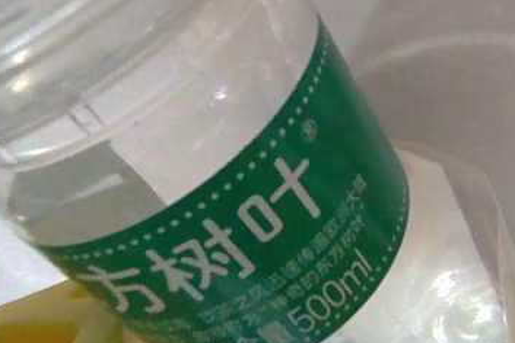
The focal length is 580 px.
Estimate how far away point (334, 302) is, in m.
0.07
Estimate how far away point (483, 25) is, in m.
0.12
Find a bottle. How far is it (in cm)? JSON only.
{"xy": [85, 29], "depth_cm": 5.6}
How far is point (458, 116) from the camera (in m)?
0.13
